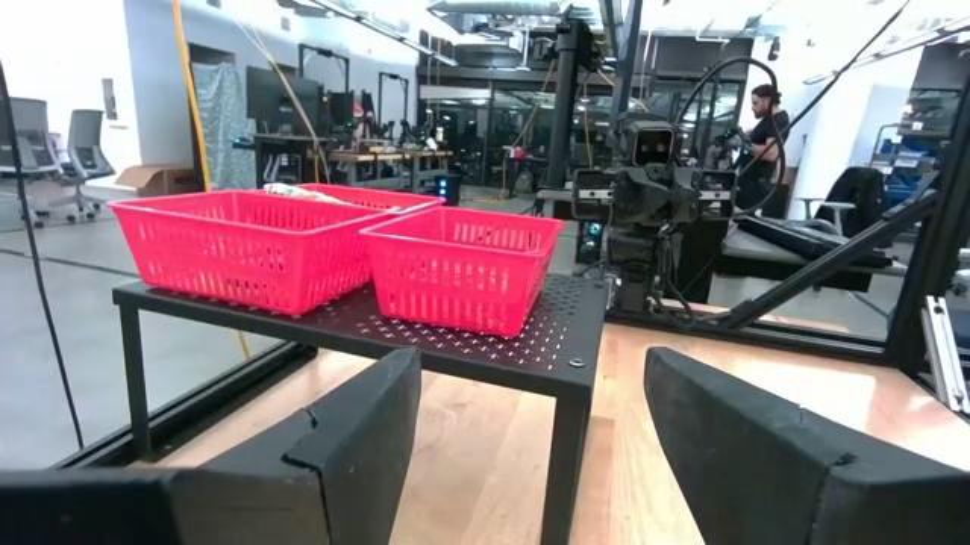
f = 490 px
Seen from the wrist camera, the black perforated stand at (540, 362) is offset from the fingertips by 0.017m right.
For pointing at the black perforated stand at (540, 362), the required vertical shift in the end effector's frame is down.
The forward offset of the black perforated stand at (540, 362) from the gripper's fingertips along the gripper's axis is 0.141m.
